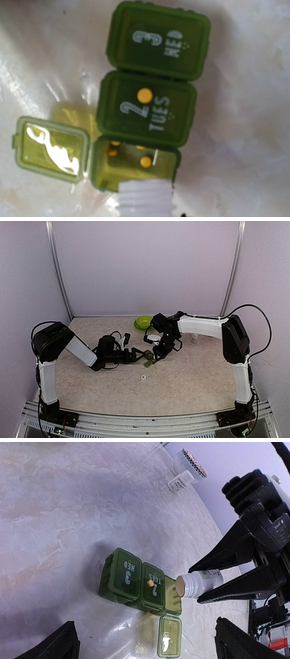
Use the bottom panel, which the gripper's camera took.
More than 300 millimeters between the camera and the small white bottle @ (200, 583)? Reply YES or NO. NO
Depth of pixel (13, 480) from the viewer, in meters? About 0.107 meters from the camera.
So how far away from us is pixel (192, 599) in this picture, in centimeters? Looks like 22.9 centimeters.
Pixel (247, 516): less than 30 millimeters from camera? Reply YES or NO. NO
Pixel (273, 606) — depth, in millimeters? The depth is 396 millimeters.
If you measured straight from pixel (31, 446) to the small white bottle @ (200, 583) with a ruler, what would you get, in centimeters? 24.0 centimeters or so.
